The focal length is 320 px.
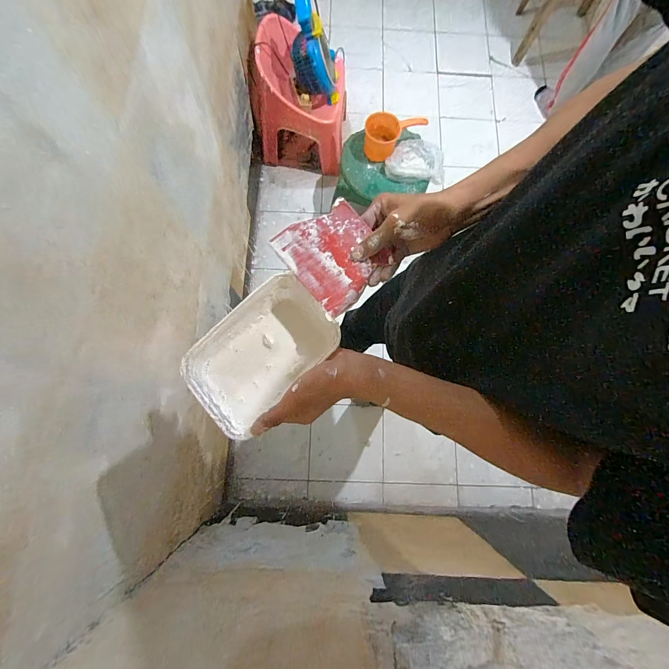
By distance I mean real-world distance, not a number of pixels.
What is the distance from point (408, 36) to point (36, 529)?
2.354 m

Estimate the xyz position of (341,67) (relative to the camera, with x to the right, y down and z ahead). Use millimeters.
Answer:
(29, -1106, 1321)

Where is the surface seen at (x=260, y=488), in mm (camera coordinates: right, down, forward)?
(-267, 558, 1150)

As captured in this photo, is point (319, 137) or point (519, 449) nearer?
point (519, 449)

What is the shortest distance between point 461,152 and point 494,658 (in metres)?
1.833

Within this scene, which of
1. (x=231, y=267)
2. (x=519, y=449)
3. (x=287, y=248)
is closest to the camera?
(x=519, y=449)

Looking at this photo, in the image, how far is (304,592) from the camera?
631 millimetres

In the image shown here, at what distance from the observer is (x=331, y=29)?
1.625m

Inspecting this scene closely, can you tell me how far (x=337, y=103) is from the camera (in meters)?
1.284

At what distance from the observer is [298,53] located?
1.193m

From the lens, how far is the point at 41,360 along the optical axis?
40.5cm

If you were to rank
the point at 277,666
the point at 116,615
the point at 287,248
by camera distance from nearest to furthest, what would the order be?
1. the point at 287,248
2. the point at 277,666
3. the point at 116,615

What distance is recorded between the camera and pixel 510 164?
351 millimetres

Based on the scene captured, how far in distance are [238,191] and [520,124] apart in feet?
4.815

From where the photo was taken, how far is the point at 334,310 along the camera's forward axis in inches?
14.27

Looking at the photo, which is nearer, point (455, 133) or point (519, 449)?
point (519, 449)

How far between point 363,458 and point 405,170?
113.4 cm

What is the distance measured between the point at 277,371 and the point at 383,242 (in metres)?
0.196

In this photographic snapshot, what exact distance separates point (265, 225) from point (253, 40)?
2.035 feet

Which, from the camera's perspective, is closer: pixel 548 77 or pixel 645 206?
pixel 645 206

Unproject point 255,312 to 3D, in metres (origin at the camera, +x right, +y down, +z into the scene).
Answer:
(-0.096, -0.027, 0.386)

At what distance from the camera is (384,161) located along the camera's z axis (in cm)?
124.6

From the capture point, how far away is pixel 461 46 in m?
1.675
